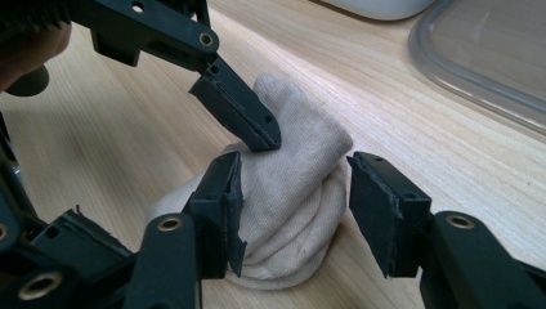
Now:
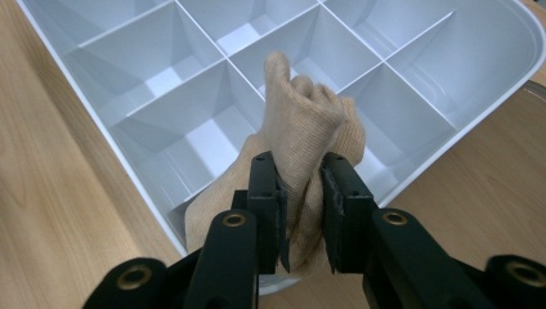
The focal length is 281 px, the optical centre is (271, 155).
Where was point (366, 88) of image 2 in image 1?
out of view
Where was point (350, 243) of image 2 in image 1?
on the gripper
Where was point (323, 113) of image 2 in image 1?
moved
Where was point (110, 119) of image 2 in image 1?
out of view
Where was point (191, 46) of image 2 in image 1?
out of view
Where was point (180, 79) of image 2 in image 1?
out of view
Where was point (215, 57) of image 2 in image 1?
out of view
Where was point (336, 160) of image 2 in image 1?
on the gripper
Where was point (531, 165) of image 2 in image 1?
out of view
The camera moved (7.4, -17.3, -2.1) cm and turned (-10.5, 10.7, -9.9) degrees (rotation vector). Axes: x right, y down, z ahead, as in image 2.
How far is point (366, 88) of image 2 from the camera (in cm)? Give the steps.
Match in image 1: out of view, so can't triangulate
Depth ≈ 19.7 cm
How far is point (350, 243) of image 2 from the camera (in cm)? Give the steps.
Match in image 1: it moves with the camera, so can't triangulate
Depth ≈ 7.5 cm
